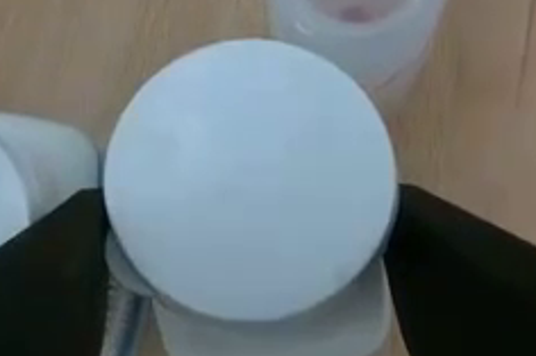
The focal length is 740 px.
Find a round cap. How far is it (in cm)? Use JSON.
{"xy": [248, 162], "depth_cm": 9.8}
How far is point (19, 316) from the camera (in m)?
0.068
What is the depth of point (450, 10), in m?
0.334
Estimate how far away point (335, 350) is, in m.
0.115
